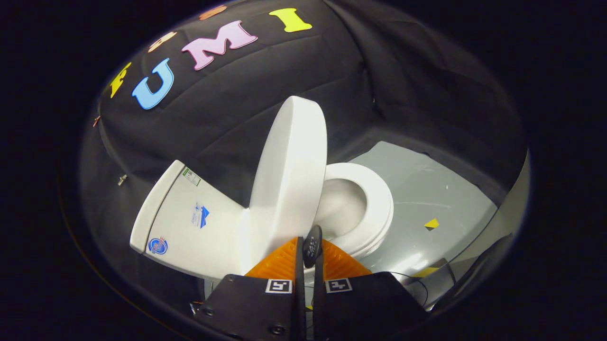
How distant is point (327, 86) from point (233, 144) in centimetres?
69.3

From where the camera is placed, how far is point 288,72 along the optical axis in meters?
0.65

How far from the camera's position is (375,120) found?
3.447 feet

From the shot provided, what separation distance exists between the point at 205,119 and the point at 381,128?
47.66 inches

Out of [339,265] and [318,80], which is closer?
[339,265]

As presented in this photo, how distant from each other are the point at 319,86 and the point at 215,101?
23.57 inches

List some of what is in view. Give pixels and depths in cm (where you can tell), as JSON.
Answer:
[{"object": "seat ring", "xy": [377, 198]}, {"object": "thin cable", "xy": [413, 279]}, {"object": "bare bowl", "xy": [338, 206]}, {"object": "grey floor sheet", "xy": [427, 189], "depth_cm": 56.2}, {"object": "yellow marker", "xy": [431, 223]}, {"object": "tank", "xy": [189, 222], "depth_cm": 29.8}]

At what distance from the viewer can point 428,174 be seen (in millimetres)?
609

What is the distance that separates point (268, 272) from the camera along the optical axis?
0.08 m

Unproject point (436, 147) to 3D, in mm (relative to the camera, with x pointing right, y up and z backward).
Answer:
(821, 190, -695)

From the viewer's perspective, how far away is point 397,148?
84.2cm

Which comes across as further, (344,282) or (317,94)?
(317,94)

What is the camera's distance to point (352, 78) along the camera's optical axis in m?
0.78

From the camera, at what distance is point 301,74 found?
678mm

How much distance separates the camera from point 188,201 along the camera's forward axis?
0.34 metres

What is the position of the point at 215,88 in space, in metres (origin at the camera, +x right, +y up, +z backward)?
(-0.482, 0.507, -0.560)

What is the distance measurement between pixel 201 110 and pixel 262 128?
394 millimetres
